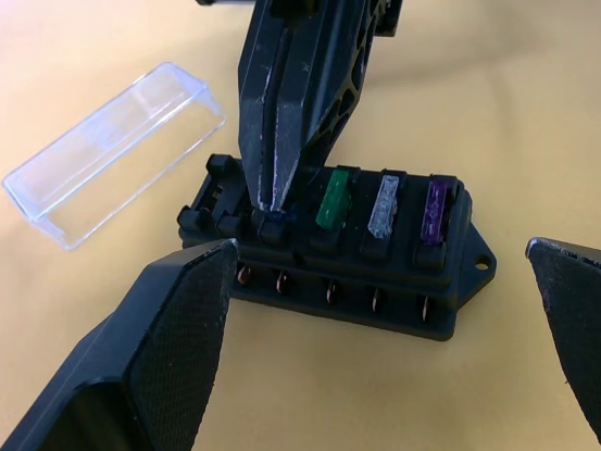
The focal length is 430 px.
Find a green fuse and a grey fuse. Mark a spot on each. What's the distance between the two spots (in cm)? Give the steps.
Green fuse: at (335, 199), depth ≈ 13.5 cm
Grey fuse: at (384, 203), depth ≈ 13.4 cm
Offset across the image ≈ 1.5 cm
Depth offset = 13.5 - 13.4 = 0.1 cm
Total distance = √(offset across the image² + depth offset²) = √(1.5² + 0.1²) = 1.5 cm
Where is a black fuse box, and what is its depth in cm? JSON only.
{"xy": [353, 267], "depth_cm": 13.4}
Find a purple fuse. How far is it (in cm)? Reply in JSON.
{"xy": [435, 205], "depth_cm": 13.0}
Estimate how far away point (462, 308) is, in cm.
14.4
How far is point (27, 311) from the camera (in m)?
0.173
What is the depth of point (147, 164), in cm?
20.2
